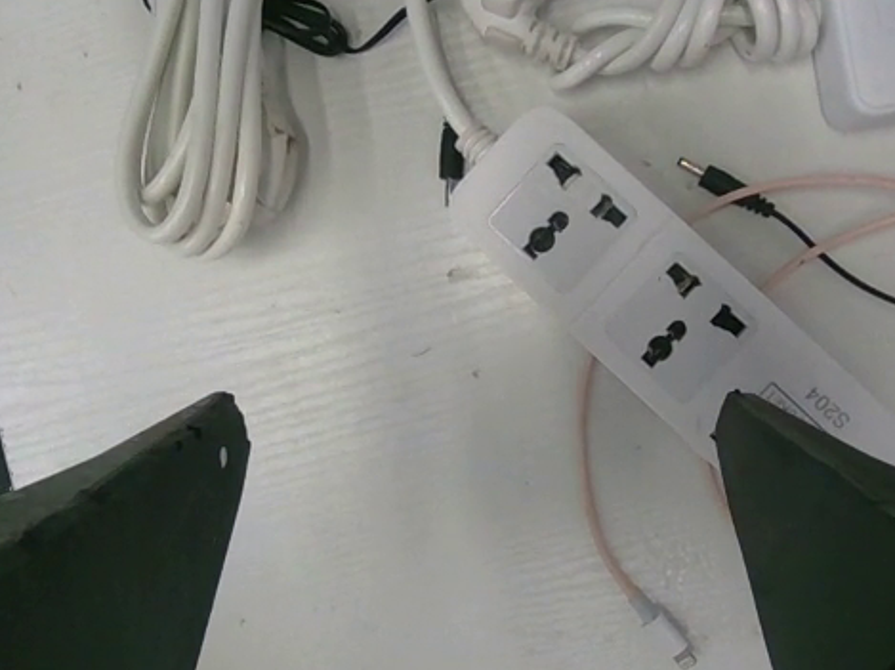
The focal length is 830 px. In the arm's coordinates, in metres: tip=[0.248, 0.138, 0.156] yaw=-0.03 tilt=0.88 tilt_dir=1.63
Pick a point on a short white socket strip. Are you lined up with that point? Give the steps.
Short white socket strip: pixel (628, 293)
Where the gripper would land if it went straight down: (524, 351)
Offset right in the image ≈ 0.034 m
Offset up in the image ≈ 0.020 m
Image right, in the arm's axes = (cos(yaw), sin(yaw)) = (cos(-0.03), sin(-0.03)) = (1.000, -0.030)
Image up, in the arm's axes = (-sin(yaw), cos(yaw)) = (0.030, 1.000)
Move = offset right · image right + offset up · image up = 0.034 · (1.000, -0.030) + 0.020 · (0.030, 1.000) = (0.035, 0.019) m
Goal = tip + move = (0.248, 0.138) + (0.035, 0.019) = (0.283, 0.157) m
Length of the move = √(0.035² + 0.019²) = 0.040 m
Lined up (within 0.02 m)? 0.040 ≥ 0.02, so no
